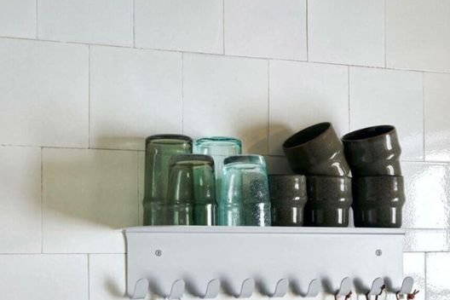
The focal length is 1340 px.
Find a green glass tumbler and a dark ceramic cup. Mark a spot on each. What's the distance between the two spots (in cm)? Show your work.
Green glass tumbler: pixel (160, 173), depth ≈ 174.1 cm
Dark ceramic cup: pixel (316, 152), depth ≈ 179.6 cm
Difference across the image ≈ 20.5 cm
Depth difference = 179.6 − 174.1 = 5.5 cm
Straight-line distance = √(difference across the image² + depth difference²) = √(20.5² + 5.5²) = 21.2 cm
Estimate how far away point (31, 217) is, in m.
1.756
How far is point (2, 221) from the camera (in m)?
1.743
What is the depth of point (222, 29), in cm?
185.3
